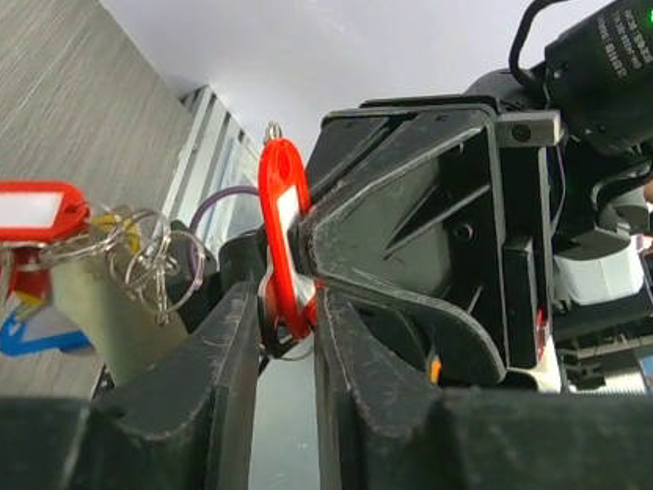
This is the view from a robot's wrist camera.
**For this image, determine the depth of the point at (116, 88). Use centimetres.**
The range from the camera to the point at (116, 88) is 55.5cm.

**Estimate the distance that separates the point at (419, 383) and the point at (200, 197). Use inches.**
The segment joining the point at (419, 383) and the point at (200, 197) has a length of 22.3in.

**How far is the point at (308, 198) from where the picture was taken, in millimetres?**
In this image, the depth of the point at (308, 198) is roughly 151mm.

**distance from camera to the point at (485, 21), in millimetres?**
The point at (485, 21) lies at roughly 639mm from the camera.

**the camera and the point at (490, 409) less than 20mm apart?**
no

